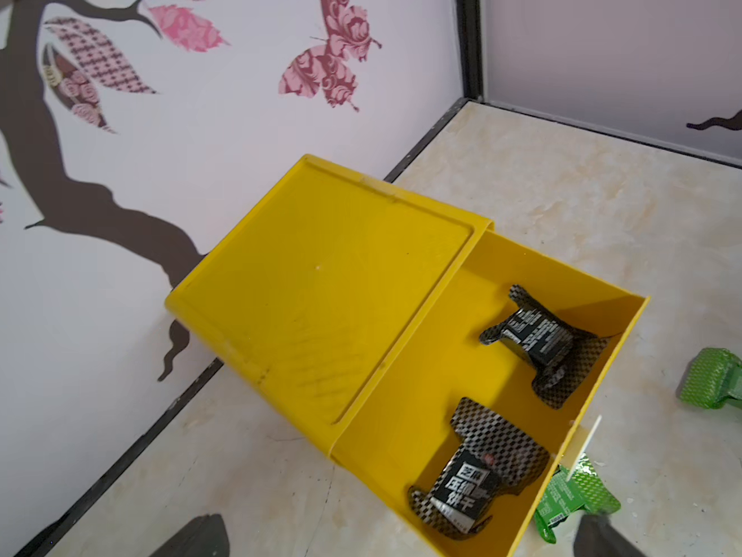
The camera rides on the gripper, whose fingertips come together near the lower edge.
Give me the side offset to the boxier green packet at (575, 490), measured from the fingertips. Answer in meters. 0.175 meters to the right.
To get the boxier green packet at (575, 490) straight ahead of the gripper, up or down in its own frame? The gripper should go down.
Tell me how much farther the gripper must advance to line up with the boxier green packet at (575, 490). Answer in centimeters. 19.0 centimeters or so.
